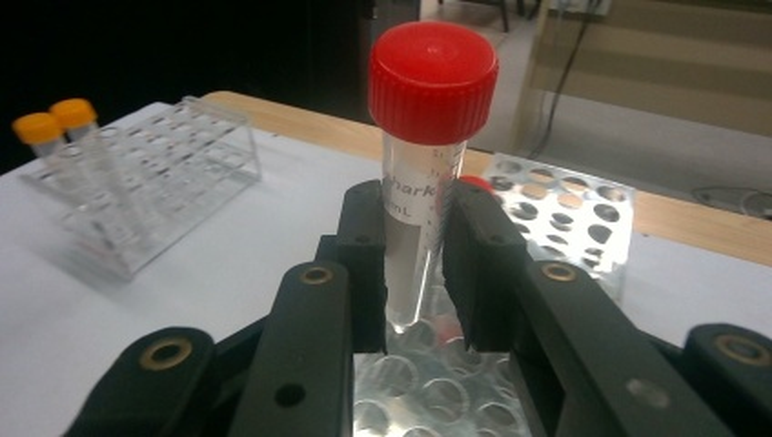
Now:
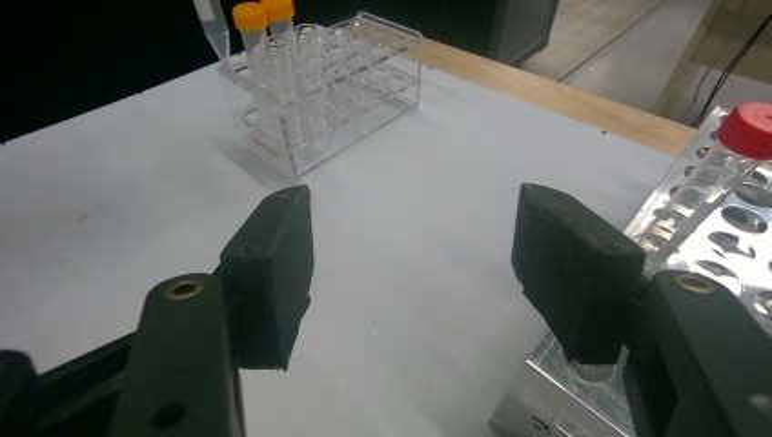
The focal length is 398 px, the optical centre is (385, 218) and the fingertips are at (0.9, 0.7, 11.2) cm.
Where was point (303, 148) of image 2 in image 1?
[135, 243]
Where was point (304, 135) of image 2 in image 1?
[134, 230]
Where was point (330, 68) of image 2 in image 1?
[152, 160]
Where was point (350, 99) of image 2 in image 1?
[185, 184]
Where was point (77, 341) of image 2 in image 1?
out of view
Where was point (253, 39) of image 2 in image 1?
[48, 149]
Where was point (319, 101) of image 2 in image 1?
[146, 193]
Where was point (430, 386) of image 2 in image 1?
out of view
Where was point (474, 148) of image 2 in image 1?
[316, 211]
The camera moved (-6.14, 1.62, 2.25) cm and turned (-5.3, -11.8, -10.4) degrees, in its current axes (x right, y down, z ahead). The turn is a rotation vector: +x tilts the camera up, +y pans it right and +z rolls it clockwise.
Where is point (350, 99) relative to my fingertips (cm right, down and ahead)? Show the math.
Same point in image 1: (185, 184)
Lens distortion: small
Corrected for the turn = (185, 184) rotated by (5.3, 11.8, 10.4) degrees = (288, 124)
Shift in x = 288 - 350 = -62 px
Pixels from centre = 288 - 385 = -97 px
Depth = (focal length * move right - pixels from centre * move ahead) / shift = (398 * (-6.14) - (-97) * 2.25) / (-62) = (-2443.72 - (-218.25)) / (-62) = -2225.47 / (-62) = 35.9 cm
Right of the camera = (x - centre x) * depth / focal length = (350 - 385) * 35.9 / 398 = -3.2 cm
Down from the camera = (y - centre y) * depth / focal length = (99 - 218) * 35.9 / 398 = -10.7 cm
Offset = (right, down, depth) - fingertips = (-3.2, -10.7, 35.9) - (0.9, 0.7, 11.2) = (-4.1, -11.4, 24.7) cm
Would closing now pinch that exact spot? no
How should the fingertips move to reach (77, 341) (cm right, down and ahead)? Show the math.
Same point in image 1: out of view, so can't triangulate
Depth ≈ 22.8 cm
Right of the camera ≈ -17.9 cm
Down from the camera ≈ 7.2 cm
Offset = (right, down, depth) - fingertips = (-17.9, 7.2, 22.8) - (0.9, 0.7, 11.2) = (-18.8, 6.5, 11.6) cm
Would closing now pinch that exact spot? no
